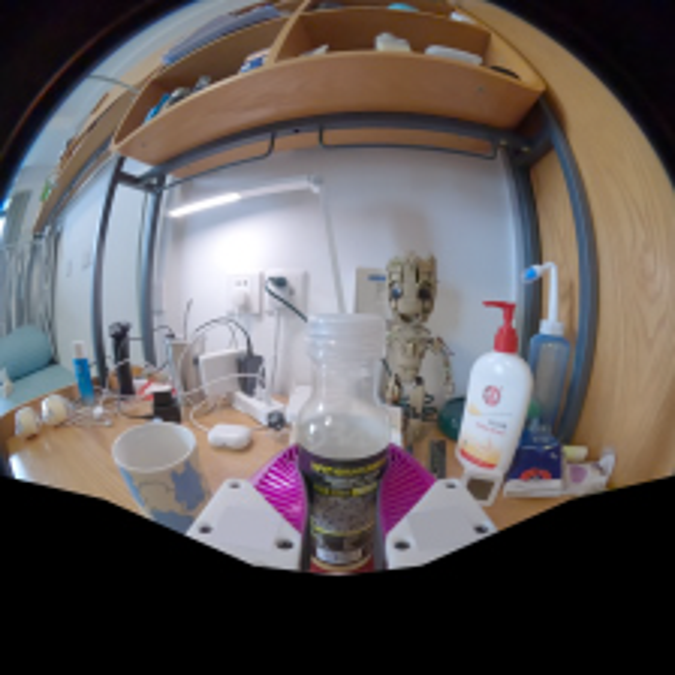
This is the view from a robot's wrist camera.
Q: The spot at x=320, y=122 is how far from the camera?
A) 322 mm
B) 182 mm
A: A
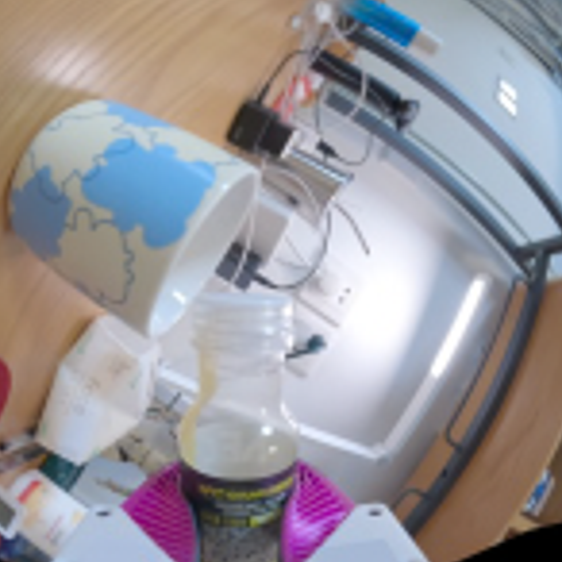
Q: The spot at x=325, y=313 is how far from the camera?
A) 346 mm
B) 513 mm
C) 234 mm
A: B
